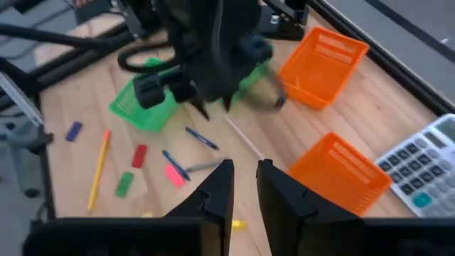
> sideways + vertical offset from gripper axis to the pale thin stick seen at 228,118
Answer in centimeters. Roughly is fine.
Left by 1 cm; down by 9 cm
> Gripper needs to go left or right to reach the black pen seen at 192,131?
Left
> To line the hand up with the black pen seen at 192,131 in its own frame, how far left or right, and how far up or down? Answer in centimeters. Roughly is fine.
Left by 8 cm; down by 12 cm
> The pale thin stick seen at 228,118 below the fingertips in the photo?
No
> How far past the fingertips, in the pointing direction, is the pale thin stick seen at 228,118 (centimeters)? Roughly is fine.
36 cm
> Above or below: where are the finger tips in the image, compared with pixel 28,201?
Above
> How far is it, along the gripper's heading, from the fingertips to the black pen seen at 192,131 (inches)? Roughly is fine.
14 in
